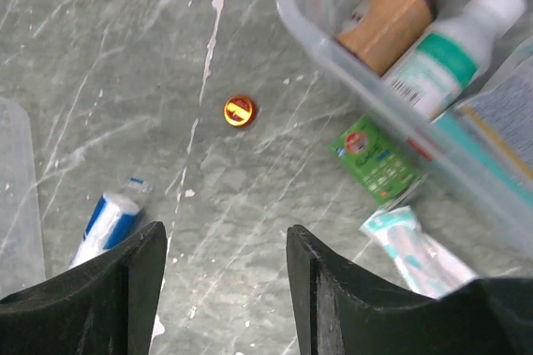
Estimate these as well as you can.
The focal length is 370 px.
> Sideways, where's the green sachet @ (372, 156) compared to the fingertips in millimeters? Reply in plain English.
93 mm right, approximately.
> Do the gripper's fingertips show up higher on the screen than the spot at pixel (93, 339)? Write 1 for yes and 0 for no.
1.
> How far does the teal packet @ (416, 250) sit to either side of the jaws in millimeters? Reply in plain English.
That's 123 mm right.
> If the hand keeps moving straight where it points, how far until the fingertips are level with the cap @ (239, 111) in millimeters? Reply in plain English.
That'd be 151 mm.
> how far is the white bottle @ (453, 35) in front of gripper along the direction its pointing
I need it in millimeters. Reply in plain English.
Still 124 mm.
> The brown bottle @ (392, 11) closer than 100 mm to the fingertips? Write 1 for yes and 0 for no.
0
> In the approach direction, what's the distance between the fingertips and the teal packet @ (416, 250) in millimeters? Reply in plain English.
Still 44 mm.
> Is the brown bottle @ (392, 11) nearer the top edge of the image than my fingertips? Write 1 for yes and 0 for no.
1.
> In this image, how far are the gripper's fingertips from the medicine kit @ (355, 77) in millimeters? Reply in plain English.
84 mm, roughly.
